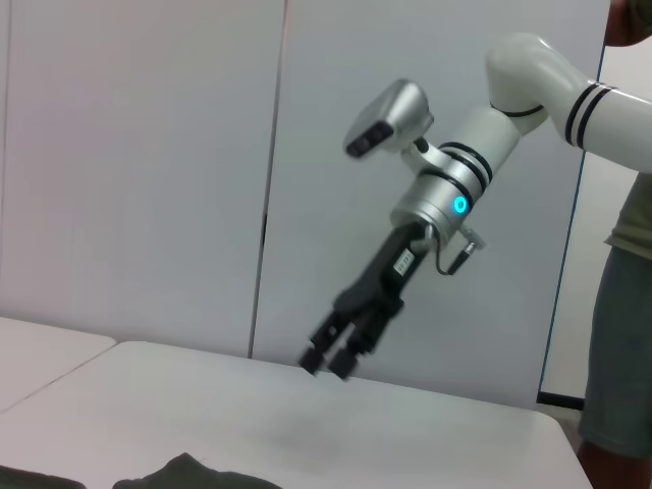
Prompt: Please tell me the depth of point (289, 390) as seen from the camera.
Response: 746 millimeters

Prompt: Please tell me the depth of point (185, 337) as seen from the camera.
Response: 857 millimeters

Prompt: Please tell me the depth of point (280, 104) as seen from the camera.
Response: 786 millimeters

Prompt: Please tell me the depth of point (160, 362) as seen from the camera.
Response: 792 millimeters

